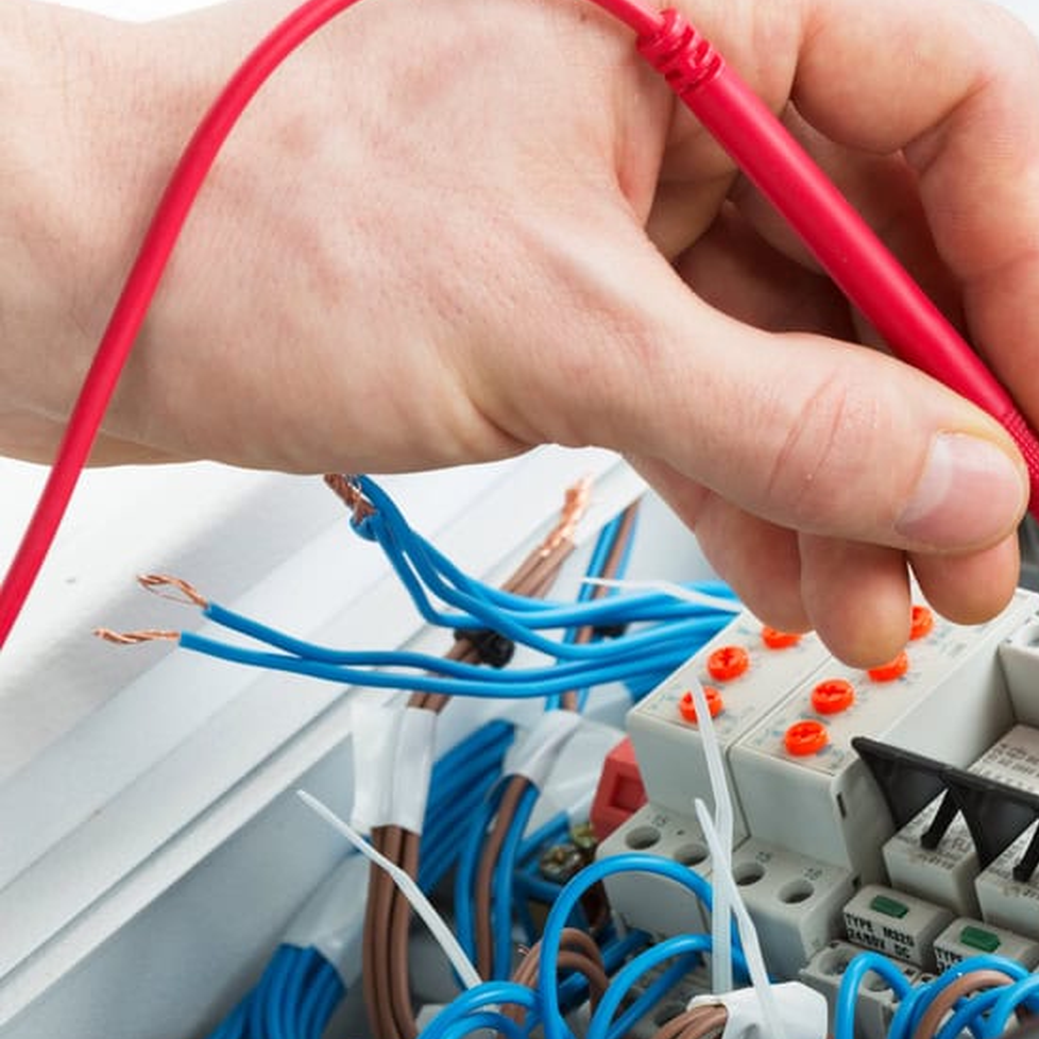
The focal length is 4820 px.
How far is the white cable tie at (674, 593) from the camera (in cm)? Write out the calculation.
Endpoints: (586, 580), (742, 606)
Physical size: about 2.4 cm
Apparent size = sqrt((742 - 586)^2 + (606 - 580)^2) = 158 px
Depth = focal length * physical size / apparent size = 4820 * 2.4 / 158 = 73.2 cm
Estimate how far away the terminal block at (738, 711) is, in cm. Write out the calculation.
Endpoints: (799, 636), (648, 805)
Physical size: about 3.2 cm
Apparent size = sqrt((799 - 648)^2 + (805 - 636)^2) = 227 px
Depth = focal length * physical size / apparent size = 4820 * 3.2 / 227 = 67.9 cm
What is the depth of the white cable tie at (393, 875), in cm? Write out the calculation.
Endpoints: (307, 791), (477, 985)
Physical size: about 3.5 cm
Apparent size = sqrt((477 - 307)^2 + (985 - 791)^2) = 258 px
Depth = focal length * physical size / apparent size = 4820 * 3.5 / 258 = 65.4 cm
